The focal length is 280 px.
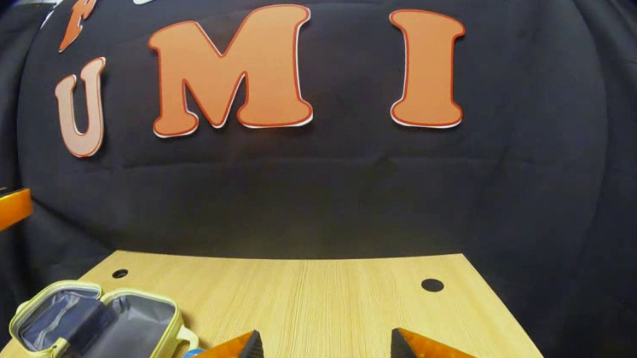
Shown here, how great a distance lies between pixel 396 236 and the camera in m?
0.642

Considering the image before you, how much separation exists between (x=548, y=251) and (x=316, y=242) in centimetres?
68.6

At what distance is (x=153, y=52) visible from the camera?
472mm

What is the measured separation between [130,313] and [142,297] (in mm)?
72

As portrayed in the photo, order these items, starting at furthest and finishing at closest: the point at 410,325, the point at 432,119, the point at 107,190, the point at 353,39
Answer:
the point at 107,190 > the point at 432,119 > the point at 353,39 > the point at 410,325

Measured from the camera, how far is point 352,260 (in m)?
0.669

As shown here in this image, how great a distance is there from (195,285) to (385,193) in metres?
0.515

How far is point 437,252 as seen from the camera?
0.658 metres

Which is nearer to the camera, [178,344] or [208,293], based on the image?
[178,344]

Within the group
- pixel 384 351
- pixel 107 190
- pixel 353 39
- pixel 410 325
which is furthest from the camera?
pixel 107 190

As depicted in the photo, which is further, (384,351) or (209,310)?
(209,310)

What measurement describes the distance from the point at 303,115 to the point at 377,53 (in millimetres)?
208

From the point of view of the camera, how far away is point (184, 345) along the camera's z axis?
14.41 inches

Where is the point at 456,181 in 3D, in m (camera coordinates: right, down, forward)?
(0.320, -0.001, 0.584)

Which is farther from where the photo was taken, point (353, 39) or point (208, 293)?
point (208, 293)

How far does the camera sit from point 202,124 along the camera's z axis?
1.778 feet

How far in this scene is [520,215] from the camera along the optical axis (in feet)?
1.963

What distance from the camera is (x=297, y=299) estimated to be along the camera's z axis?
52.0cm

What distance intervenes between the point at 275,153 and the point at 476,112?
1.473 ft

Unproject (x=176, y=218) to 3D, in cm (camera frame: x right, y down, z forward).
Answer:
(-37.0, 10.6, 63.8)

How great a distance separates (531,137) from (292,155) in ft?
1.922

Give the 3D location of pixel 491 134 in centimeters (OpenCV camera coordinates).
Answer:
(39.3, -13.0, 53.5)

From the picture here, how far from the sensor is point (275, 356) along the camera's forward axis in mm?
359
